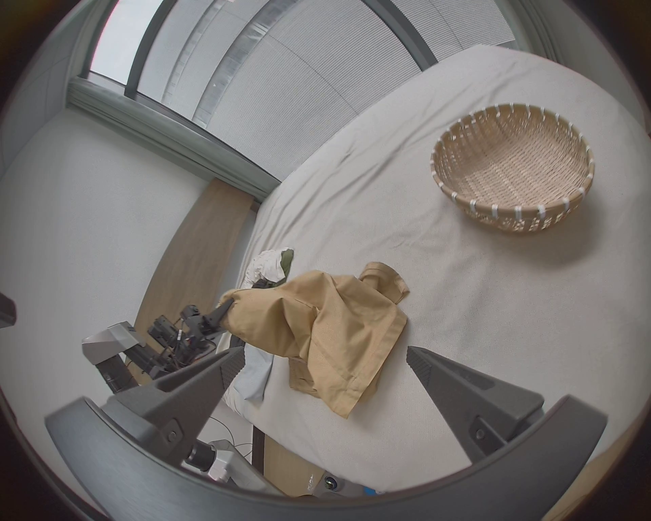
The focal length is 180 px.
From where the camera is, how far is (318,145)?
1127mm

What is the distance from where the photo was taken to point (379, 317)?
0.880 ft

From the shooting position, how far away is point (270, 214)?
108.6 cm

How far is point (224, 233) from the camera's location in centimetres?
113.2

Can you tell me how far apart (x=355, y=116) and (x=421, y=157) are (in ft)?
2.921

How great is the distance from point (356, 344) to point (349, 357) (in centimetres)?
2.3

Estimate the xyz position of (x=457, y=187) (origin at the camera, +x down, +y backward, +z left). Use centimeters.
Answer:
(-13.4, -25.7, -24.1)

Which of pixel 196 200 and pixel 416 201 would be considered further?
pixel 196 200

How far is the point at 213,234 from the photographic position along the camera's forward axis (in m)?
1.071

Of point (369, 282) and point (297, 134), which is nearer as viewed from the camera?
point (369, 282)

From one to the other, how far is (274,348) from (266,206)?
1.186 meters

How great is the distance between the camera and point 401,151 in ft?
1.418

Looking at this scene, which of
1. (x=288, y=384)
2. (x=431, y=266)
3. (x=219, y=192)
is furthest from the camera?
(x=219, y=192)

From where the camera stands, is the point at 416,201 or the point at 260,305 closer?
the point at 260,305

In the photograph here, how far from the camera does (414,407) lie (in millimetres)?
191

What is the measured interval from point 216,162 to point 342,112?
96.3 centimetres

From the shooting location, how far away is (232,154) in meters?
1.088

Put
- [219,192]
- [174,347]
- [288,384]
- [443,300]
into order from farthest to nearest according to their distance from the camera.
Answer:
1. [219,192]
2. [288,384]
3. [174,347]
4. [443,300]

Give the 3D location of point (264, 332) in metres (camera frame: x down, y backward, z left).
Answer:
(0.130, -0.300, 0.110)

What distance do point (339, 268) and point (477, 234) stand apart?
0.994 ft

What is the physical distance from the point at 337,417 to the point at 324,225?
1.674ft

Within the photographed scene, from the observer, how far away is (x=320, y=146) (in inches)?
44.42

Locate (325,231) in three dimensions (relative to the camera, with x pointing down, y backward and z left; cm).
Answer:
(-9.4, -54.7, -0.1)
